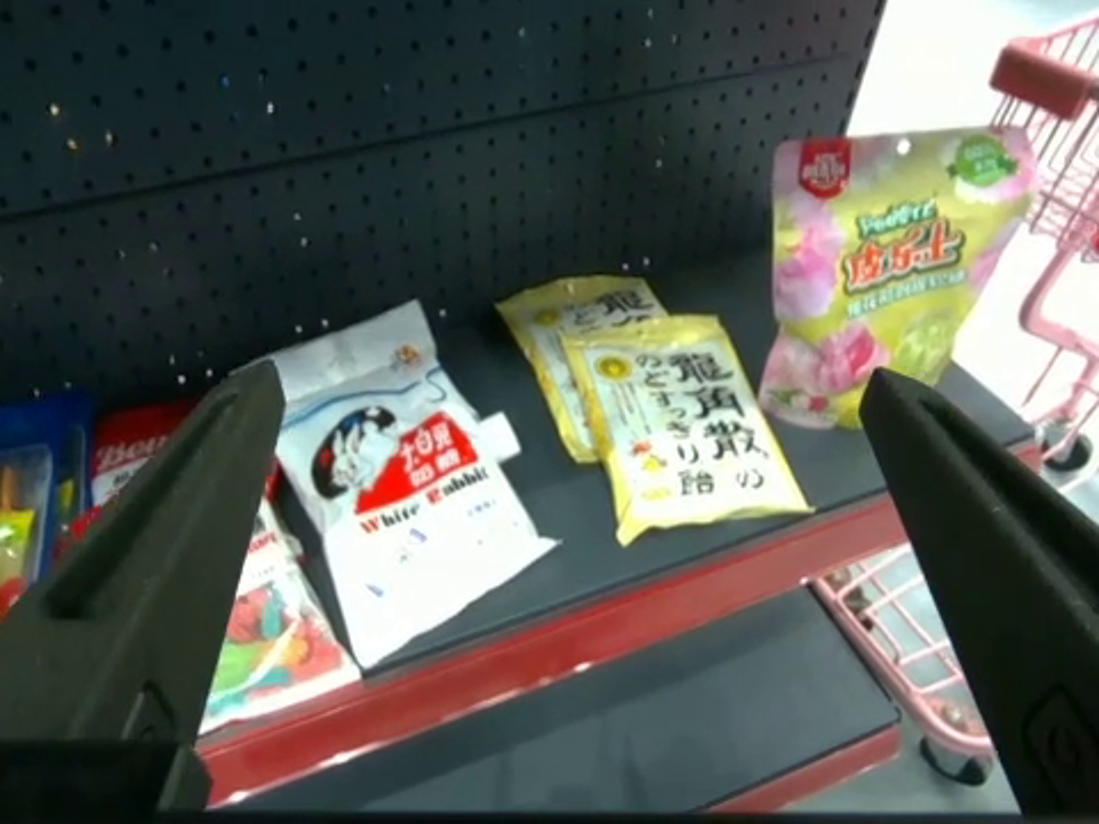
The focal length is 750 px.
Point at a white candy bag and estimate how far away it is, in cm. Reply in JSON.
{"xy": [392, 470], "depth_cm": 47.7}
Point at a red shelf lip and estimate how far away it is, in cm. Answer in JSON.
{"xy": [388, 708], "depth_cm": 43.6}
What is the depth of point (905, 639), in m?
0.93
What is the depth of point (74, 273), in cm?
50.3
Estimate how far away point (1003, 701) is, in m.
0.09
